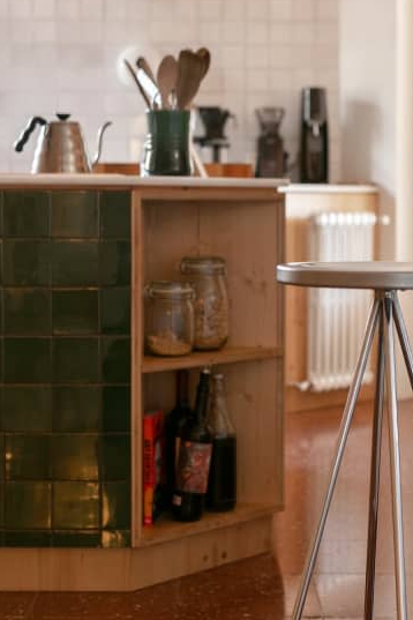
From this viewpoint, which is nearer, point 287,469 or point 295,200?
point 287,469

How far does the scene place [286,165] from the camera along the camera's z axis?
5529 mm

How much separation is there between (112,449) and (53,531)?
0.22 metres

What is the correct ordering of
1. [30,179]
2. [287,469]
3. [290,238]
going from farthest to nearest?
[290,238] > [287,469] > [30,179]

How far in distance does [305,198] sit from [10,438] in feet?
8.53

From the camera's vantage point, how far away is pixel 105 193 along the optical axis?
2.76 metres

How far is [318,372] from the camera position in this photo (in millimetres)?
5199

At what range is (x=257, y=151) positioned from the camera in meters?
5.48

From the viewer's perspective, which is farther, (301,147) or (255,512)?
(301,147)

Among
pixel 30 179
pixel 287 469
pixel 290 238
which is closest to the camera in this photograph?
pixel 30 179

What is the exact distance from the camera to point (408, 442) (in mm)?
4510

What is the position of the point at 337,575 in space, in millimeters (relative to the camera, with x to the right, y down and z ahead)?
(311, 626, 3073)

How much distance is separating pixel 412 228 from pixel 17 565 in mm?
3035

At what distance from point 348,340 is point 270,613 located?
2.65 m

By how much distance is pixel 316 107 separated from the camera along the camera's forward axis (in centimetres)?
550

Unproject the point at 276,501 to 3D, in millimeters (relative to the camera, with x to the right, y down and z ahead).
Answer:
(171, 465, 3152)

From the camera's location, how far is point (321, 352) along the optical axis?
5.18 metres

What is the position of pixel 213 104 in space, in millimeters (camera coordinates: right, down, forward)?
(33, -918, 5620)

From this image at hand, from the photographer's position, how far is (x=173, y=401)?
3231 mm

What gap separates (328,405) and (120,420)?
2721mm

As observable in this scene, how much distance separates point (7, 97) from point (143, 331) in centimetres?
295

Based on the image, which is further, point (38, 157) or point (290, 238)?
point (290, 238)

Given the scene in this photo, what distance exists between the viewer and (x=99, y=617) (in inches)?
107
